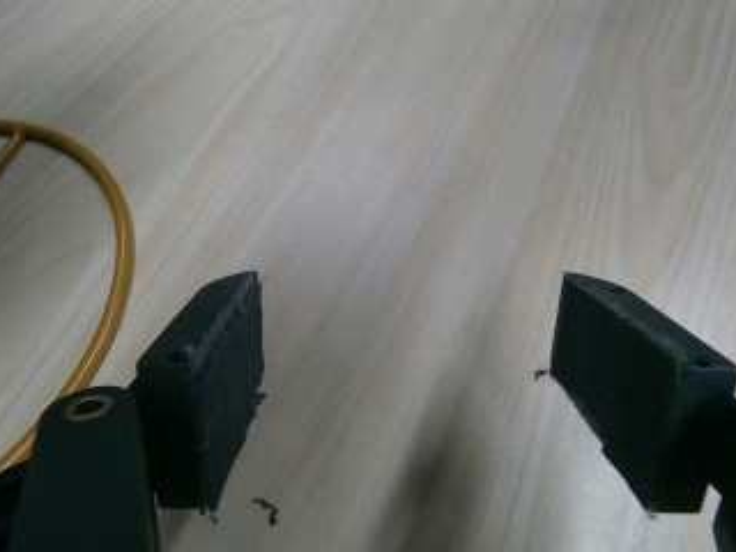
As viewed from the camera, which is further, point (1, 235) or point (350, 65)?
point (350, 65)

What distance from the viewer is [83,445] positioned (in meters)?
0.060

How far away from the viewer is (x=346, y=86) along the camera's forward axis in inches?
7.87

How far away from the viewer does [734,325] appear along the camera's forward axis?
144 mm

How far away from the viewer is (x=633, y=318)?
81mm

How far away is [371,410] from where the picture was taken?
138mm

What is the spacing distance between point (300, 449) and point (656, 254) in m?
0.124

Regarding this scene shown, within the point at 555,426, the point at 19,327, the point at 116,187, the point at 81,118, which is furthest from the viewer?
the point at 81,118

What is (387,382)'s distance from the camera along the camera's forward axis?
142mm

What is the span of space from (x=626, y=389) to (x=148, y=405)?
7.4 centimetres

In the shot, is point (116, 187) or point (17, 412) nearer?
point (17, 412)

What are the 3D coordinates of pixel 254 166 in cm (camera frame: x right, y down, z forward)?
(-4.2, -4.0, 18.2)

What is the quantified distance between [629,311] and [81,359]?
145mm

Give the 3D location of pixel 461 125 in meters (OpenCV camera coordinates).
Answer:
(0.035, -0.056, 0.187)

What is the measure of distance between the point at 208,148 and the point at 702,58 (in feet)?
0.648

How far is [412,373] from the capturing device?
0.143 metres

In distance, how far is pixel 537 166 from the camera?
0.176 m

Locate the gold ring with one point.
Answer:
[113,231]
